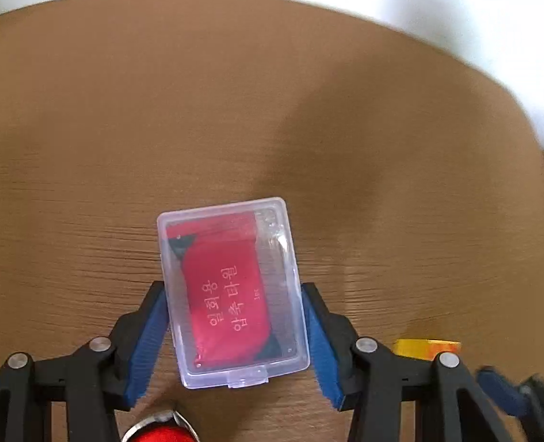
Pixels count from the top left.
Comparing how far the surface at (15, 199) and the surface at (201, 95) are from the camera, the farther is the surface at (201, 95).
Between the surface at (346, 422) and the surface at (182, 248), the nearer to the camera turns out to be the surface at (182, 248).
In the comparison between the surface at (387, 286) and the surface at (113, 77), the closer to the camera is the surface at (113, 77).
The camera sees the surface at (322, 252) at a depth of 21.2 centimetres.
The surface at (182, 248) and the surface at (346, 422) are 19.2 centimetres apart.
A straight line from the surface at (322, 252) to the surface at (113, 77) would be 20.7 centimetres long.
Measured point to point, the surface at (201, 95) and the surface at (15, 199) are 15.9 centimetres apart.
